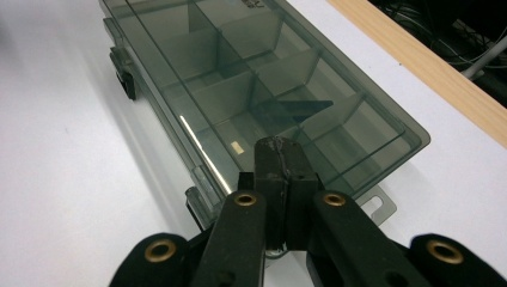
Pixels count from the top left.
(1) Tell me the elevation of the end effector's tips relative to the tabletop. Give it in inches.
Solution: approximately 2.6 inches
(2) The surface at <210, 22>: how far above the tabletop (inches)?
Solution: approximately 1.6 inches
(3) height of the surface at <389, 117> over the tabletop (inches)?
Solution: approximately 1.5 inches
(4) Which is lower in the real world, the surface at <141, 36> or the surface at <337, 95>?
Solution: the surface at <337, 95>
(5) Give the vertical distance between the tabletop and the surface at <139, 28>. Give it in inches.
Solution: approximately 1.8 inches
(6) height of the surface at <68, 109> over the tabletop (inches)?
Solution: approximately 0.0 inches
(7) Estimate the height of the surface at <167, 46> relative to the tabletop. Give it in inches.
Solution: approximately 1.5 inches
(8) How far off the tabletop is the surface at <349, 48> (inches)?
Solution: approximately 0.0 inches
